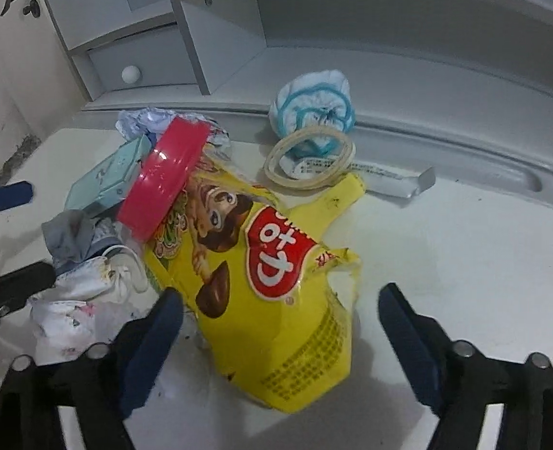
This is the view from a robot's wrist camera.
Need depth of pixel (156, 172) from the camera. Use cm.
About 13.3 cm.
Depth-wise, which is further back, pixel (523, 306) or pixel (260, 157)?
Pixel (260, 157).
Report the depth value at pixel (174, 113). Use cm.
About 19.8 cm.
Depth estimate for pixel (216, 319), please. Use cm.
About 10.8 cm.
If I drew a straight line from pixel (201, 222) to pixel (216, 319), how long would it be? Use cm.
About 4.2 cm.
